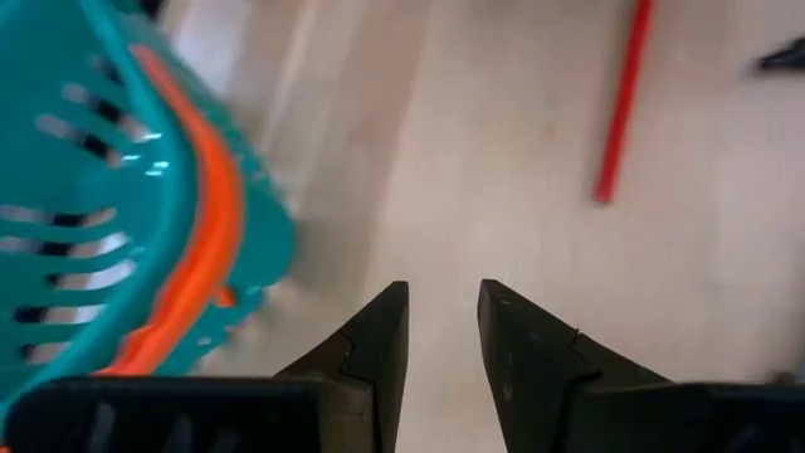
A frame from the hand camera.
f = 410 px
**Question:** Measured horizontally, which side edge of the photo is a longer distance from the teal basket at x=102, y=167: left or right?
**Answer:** right

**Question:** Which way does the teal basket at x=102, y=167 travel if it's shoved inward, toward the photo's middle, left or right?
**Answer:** right

